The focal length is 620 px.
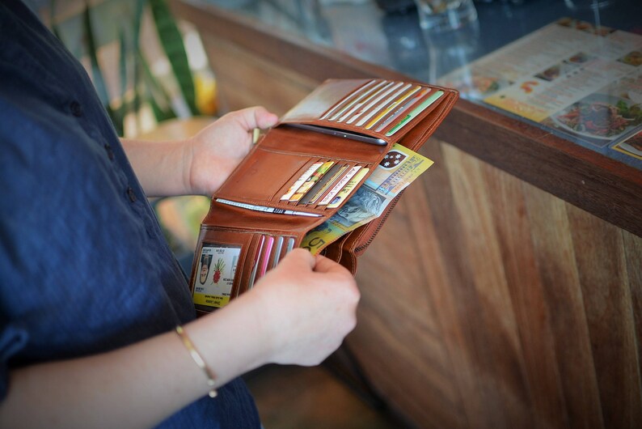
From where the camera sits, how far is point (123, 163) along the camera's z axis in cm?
71

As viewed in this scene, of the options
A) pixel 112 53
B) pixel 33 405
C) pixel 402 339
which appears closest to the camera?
pixel 33 405

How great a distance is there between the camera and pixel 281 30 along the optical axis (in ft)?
4.82

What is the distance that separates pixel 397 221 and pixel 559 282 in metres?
0.46

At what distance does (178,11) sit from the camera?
2.13 meters

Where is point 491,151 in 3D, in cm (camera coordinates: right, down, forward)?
(26, -10, 96)

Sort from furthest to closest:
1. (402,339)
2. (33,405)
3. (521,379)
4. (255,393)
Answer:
(255,393) → (402,339) → (521,379) → (33,405)

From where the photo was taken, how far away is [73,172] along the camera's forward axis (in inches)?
22.5

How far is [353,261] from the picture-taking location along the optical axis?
2.49 feet

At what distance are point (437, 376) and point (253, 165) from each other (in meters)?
0.94

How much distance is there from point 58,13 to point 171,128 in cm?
97

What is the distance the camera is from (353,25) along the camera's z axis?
1.40 metres

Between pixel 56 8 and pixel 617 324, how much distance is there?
2.44 meters

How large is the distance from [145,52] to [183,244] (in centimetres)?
147

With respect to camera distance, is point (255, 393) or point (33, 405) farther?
point (255, 393)

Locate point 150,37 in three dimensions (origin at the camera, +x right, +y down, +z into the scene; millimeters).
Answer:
(-888, -921, 3238)

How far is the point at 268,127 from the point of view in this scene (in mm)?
997

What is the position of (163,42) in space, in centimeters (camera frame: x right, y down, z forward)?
(-56, -61, 222)

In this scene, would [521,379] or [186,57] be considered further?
[186,57]

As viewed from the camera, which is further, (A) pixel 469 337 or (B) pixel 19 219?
(A) pixel 469 337

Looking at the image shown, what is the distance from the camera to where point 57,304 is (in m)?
0.56

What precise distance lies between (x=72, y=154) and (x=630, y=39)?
2.69 ft

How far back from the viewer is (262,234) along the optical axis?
783 mm
